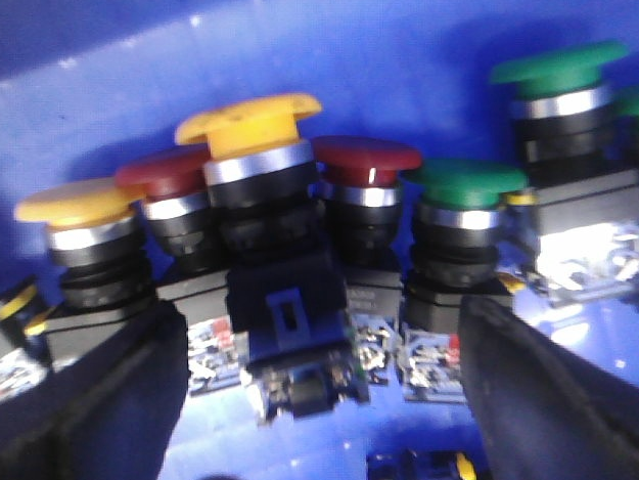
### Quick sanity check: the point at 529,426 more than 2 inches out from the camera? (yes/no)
yes

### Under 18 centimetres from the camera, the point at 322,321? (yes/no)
yes

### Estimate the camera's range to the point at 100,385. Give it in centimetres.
about 7.9 centimetres

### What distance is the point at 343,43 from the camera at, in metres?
about 0.169 metres

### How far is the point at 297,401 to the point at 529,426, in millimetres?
about 58 millimetres

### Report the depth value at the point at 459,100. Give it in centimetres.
about 17.5 centimetres

